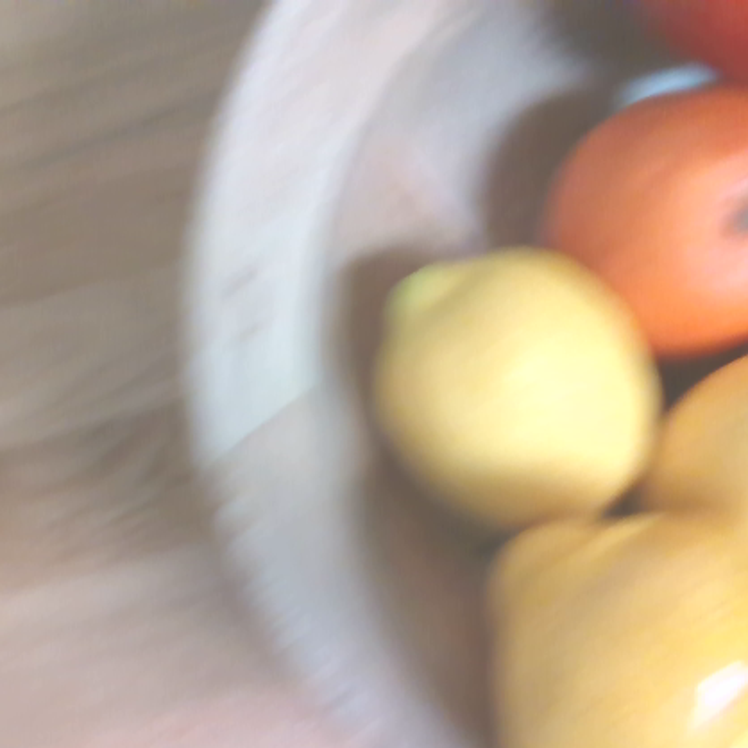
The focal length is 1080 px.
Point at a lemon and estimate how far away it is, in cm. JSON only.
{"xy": [519, 392], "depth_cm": 29.8}
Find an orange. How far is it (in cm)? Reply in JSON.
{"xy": [698, 197], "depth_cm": 31.2}
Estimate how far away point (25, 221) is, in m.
0.40
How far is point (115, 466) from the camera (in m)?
0.38
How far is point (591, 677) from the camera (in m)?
0.26
